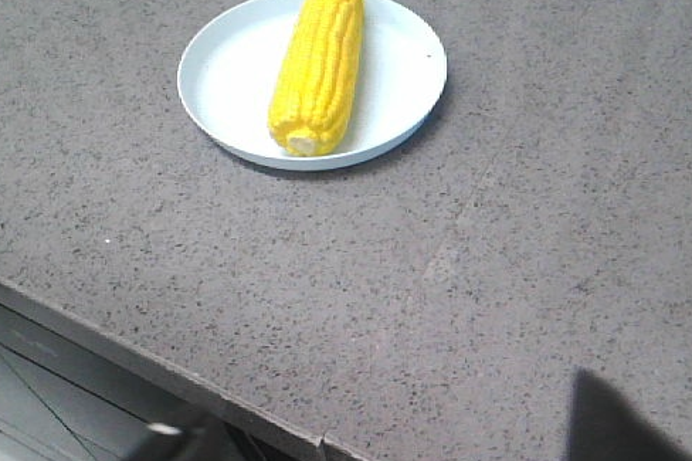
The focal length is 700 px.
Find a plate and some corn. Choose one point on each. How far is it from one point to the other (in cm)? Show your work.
Plate: pixel (230, 63), depth: about 51.3 cm
Corn: pixel (309, 111), depth: about 42.4 cm
Offset across the image: about 8.6 cm
Depth offset = 51.3 - 42.4 = 8.9 cm
Total distance = sqrt(offset across the image^2 + depth offset^2) = sqrt(8.6^2 + 8.9^2) = 12.4 cm
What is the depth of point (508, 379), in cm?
36.2
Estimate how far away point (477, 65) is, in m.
0.515
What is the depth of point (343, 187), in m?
0.443
